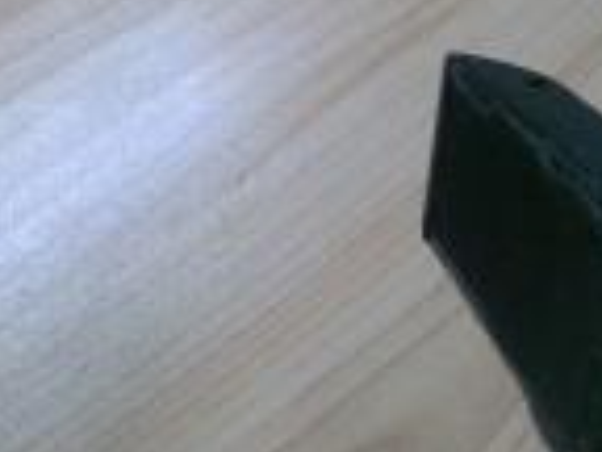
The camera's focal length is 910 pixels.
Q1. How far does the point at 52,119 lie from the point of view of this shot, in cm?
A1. 16.7 centimeters

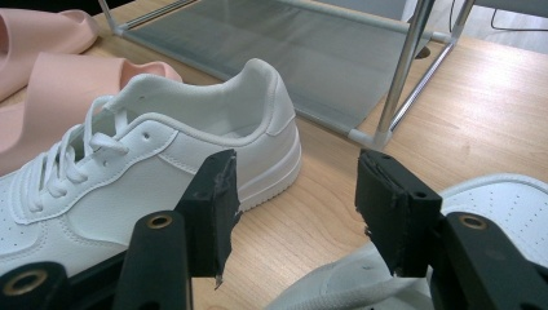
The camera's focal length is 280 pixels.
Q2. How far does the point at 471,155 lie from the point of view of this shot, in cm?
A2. 26.8 centimeters

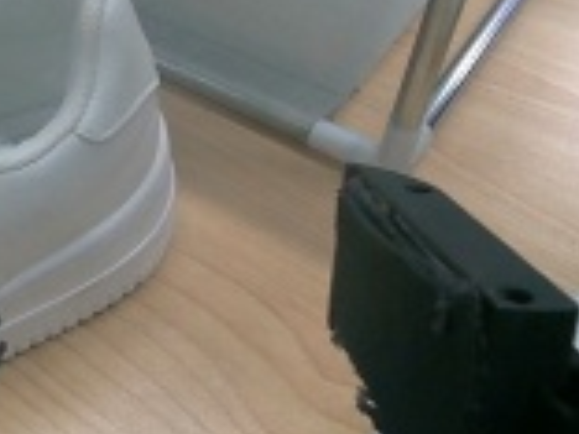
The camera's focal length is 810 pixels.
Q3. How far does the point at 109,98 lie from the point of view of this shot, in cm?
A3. 19.7 centimeters

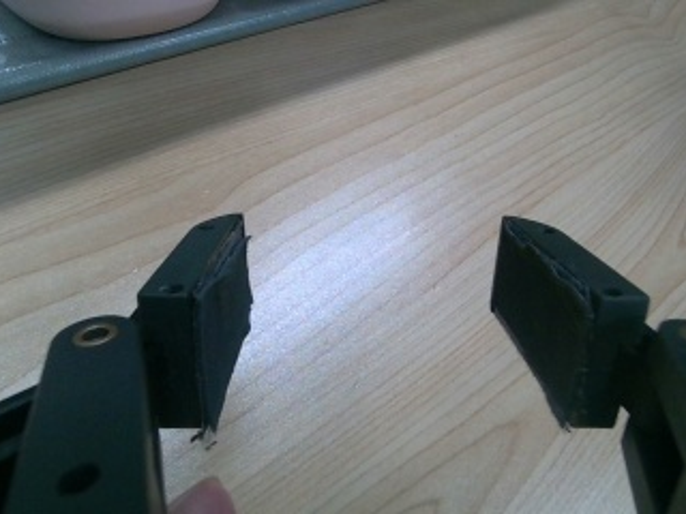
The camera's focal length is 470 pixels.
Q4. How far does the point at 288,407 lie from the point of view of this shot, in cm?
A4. 14.2 centimeters

